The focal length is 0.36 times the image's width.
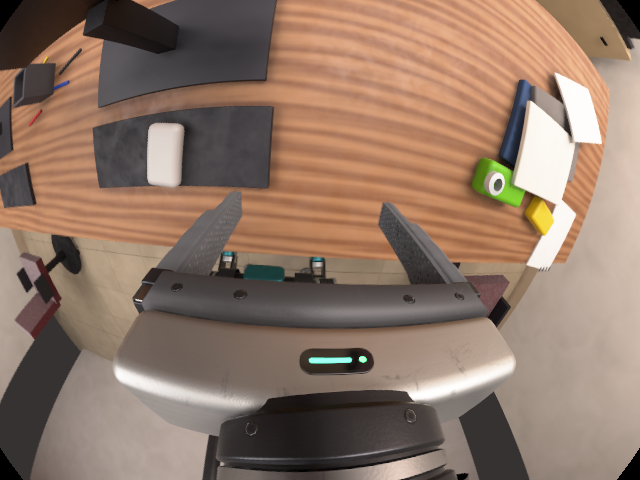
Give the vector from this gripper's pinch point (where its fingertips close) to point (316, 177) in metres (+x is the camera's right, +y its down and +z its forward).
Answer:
(0.000, -0.104, 0.271)

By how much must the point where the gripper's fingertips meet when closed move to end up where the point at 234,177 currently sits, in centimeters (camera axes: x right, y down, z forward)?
(-17.0, -10.1, 23.7)

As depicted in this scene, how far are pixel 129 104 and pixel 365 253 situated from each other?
0.71 m

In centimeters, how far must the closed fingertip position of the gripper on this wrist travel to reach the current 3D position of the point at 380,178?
32.9

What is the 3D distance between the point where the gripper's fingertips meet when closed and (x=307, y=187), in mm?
294

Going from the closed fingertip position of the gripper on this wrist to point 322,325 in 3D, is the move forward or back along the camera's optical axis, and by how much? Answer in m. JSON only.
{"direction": "back", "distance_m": 0.141}

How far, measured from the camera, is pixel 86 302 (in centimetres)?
165.6

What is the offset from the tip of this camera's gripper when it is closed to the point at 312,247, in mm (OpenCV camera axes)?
(-11, 47, 356)

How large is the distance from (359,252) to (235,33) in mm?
579

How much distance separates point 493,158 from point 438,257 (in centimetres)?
55.8

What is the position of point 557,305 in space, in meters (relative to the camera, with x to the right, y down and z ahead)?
(2.145, 0.592, 1.216)

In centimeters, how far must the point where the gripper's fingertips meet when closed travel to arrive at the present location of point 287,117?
30.3

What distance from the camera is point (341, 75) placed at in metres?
0.37

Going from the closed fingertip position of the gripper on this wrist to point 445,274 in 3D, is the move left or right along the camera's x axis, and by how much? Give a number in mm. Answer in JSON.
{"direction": "right", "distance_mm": 75}

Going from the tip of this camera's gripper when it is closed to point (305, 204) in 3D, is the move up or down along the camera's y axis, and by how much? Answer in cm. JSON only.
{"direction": "up", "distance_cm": 5.0}

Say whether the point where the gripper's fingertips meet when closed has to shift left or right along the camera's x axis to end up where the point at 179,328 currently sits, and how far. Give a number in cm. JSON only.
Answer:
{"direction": "left", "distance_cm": 3.3}

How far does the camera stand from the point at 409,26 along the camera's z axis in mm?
310

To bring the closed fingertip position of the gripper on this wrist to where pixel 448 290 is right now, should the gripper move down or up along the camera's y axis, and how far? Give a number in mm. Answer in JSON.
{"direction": "down", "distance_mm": 50}

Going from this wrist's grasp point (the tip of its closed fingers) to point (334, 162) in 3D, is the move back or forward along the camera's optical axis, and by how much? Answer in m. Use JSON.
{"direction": "forward", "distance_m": 0.257}

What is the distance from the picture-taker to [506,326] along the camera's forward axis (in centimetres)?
183.1
